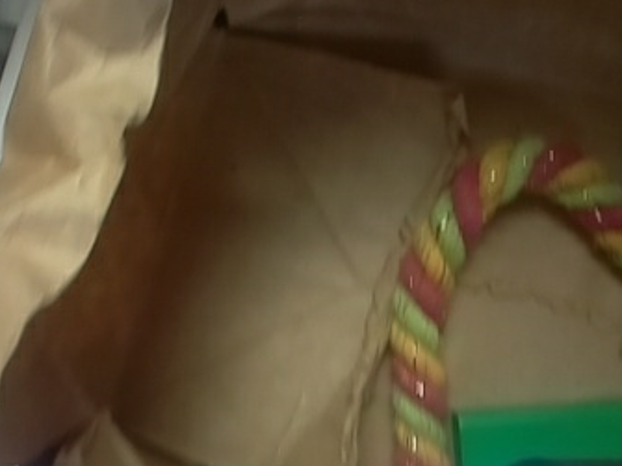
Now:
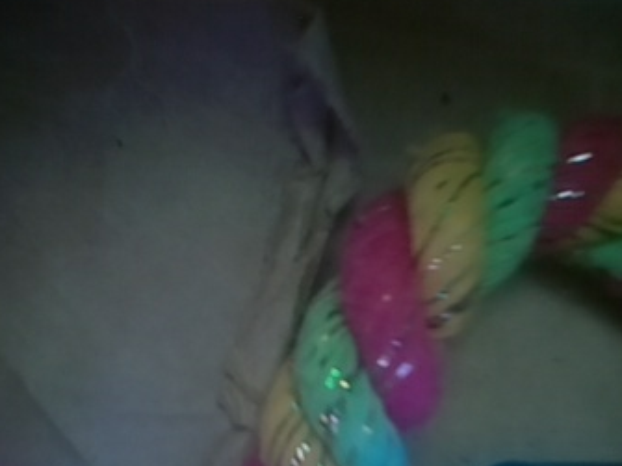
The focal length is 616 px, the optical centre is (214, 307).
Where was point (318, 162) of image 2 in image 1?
[455, 145]
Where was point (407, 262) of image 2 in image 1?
[475, 182]
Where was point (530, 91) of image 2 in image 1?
[557, 130]
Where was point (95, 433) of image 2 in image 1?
[348, 237]
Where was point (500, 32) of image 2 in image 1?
[549, 103]
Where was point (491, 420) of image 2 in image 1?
[512, 265]
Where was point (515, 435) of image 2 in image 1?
[521, 274]
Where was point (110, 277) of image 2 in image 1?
[365, 180]
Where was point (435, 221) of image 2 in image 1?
[487, 170]
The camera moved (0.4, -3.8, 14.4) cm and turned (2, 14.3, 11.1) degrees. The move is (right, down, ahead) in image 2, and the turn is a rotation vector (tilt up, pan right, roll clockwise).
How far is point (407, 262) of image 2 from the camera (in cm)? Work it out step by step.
Same point in image 1: (475, 182)
Lens distortion: small
With the camera's turn undone = (475, 182) rotated by (-2, -14.3, -11.1) degrees = (283, 181)
Parallax in x = 283 - 407 = -124 px
Pixels from centre = 283 - 214 = 69 px
Depth = (focal length · move right - pixels from centre · move ahead) / parallax = (616 · 0.4 - 69 · 14.4) / (-124) = (246.4 - 993.6) / (-124) = -747.2 / (-124) = 6.0 cm
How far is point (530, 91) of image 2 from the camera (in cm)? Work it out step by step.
Same point in image 1: (557, 130)
Lens distortion: too large to triangulate
Estimated depth ≈ 9.1 cm
